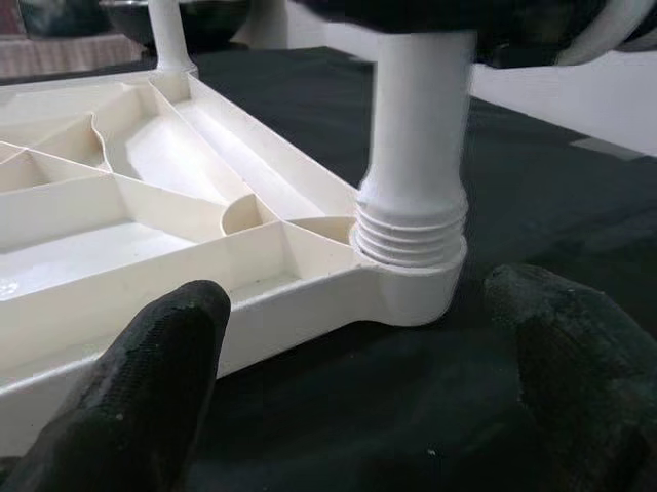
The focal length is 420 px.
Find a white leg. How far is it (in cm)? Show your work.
Location: (171, 62)
Endpoints: (154, 38), (183, 34)
Apparent size = sqrt((183 - 154)^2 + (38 - 34)^2) = 29 px
Physical size: about 3.6 cm
Depth = focal length * physical size / apparent size = 420 * 3.6 / 29 = 52.1 cm
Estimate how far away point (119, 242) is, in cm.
26.7
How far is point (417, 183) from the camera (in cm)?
16.6
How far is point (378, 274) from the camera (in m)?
0.18
